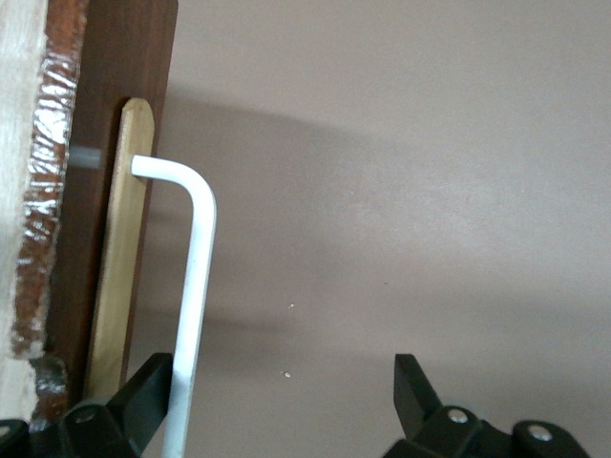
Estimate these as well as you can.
[INFO] the white handle horizontal side vs hand: Left
[INFO] Up/down to aim the fingers at the white handle (camera frame): Up
